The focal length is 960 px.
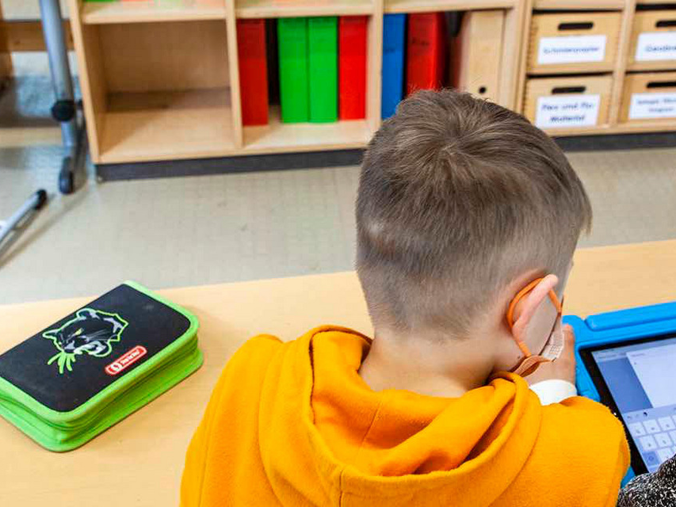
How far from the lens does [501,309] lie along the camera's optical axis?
87 centimetres

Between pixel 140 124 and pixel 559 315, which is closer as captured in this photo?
pixel 559 315

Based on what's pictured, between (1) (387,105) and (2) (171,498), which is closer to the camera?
(2) (171,498)

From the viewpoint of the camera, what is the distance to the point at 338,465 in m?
0.76

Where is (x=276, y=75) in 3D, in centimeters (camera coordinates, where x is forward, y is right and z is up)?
(306, -19, 57)

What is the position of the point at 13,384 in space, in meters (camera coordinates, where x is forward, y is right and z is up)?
(1.14, -0.38, -0.15)

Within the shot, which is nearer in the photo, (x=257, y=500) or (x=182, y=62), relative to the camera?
(x=257, y=500)

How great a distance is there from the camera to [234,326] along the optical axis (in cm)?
130

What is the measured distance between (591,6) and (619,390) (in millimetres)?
1816

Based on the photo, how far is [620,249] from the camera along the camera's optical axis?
1452mm

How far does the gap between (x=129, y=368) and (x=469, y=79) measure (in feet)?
6.18

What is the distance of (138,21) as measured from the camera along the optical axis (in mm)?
2690

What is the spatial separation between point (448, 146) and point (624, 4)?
2058mm

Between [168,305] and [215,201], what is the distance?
153 cm

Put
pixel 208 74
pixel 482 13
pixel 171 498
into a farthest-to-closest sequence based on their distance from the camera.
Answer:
pixel 208 74 > pixel 482 13 > pixel 171 498

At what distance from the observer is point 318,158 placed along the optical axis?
2.95 m

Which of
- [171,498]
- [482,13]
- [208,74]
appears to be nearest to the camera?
[171,498]

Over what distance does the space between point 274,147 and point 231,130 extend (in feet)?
0.53

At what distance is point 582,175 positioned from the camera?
2874mm

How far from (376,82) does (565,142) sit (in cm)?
68

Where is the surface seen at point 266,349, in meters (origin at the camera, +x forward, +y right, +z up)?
(0.95, -0.07, -0.09)

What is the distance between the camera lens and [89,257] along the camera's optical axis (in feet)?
8.26

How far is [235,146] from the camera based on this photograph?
284 cm
